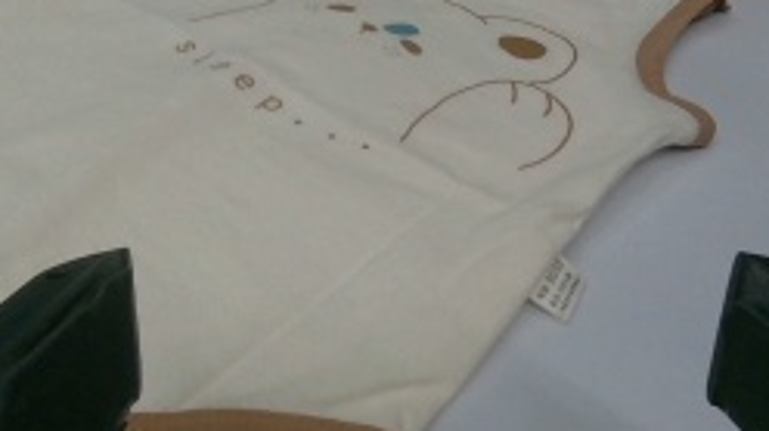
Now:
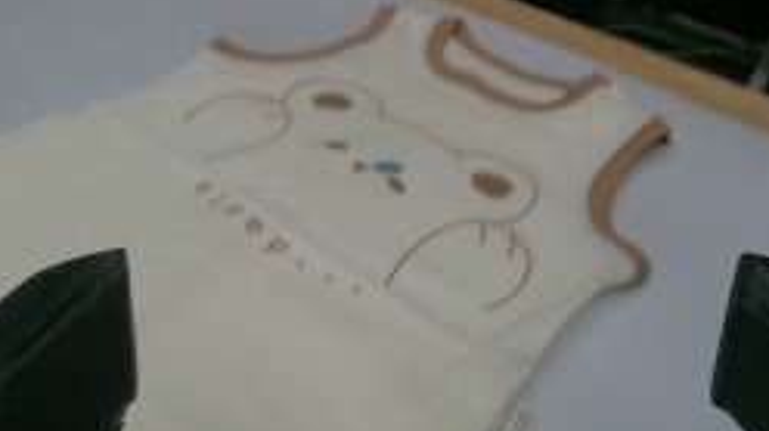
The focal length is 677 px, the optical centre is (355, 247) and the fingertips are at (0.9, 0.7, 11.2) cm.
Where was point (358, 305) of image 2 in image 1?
[367, 162]
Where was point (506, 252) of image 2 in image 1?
[543, 112]
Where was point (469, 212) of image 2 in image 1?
[498, 73]
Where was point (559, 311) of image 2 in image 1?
[609, 167]
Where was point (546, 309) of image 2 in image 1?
[593, 166]
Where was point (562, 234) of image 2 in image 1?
[608, 94]
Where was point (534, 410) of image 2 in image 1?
[583, 272]
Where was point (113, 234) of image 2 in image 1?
[79, 92]
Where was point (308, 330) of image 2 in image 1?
[307, 186]
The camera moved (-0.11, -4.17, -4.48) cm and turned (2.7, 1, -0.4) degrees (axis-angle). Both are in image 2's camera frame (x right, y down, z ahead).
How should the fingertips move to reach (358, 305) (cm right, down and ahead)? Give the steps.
In image 1: (367, 162)
Lens distortion: small
Corrected for the turn = (367, 162) rotated by (-2.7, -1, 0.4) degrees = (356, 194)
Parallax in y = 194 - 305 = -111 px
Pixels from centre = 194 - 247 = -53 px
Depth = (focal length * move down - pixels from centre * move ahead) / parallax = (677 * (-4.17) - (-53) * (-4.48)) / (-111) = (-2823.09 - 237.44) / (-111) = -3060.53 / (-111) = 27.6 cm
Right of the camera = (x - centre x) * depth / focal length = (358 - 355) * 27.6 / 677 = 0.1 cm
Down from the camera = (y - centre y) * depth / focal length = (305 - 247) * 27.6 / 677 = 2.4 cm
From the fingertips = (right, down, depth) - fingertips = (0.1, 2.4, 27.6) - (0.9, 0.7, 11.2) = (-0.8, 1.7, 16.4) cm
Is that point where the fingertips would close? no
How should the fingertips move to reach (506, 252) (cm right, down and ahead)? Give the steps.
In image 1: (543, 112)
Lens distortion: small
Corrected for the turn = (543, 112) rotated by (-2.7, -1, 0.4) degrees = (530, 147)
Parallax in y = 147 - 252 = -105 px
Pixels from centre = 147 - 247 = -100 px
Depth = (focal length * move down - pixels from centre * move ahead) / parallax = (677 * (-4.17) - (-100) * (-4.48)) / (-105) = (-2823.09 - 448) / (-105) = -3271.09 / (-105) = 31.2 cm
Right of the camera = (x - centre x) * depth / focal length = (506 - 355) * 31.2 / 677 = 7.0 cm
Down from the camera = (y - centre y) * depth / focal length = (252 - 247) * 31.2 / 677 = 0.2 cm
From the fingertips = (right, down, depth) - fingertips = (7.0, 0.2, 31.2) - (0.9, 0.7, 11.2) = (6.1, -0.5, 20.0) cm
Is that point where the fingertips would close? no
